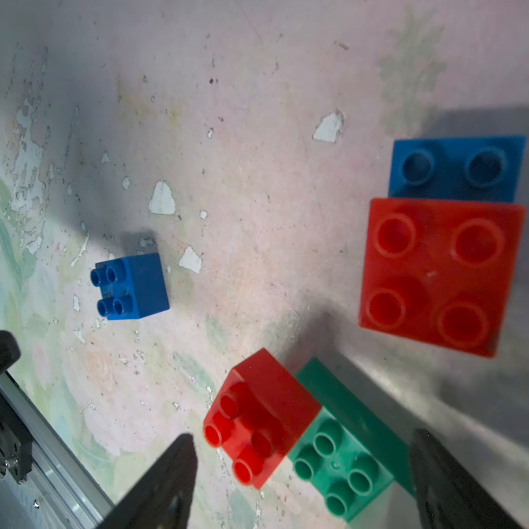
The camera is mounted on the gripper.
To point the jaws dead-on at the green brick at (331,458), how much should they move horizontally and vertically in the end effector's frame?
1.4 centimetres to the right / 2.3 centimetres down
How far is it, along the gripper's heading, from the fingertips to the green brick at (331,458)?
approx. 1.0 centimetres
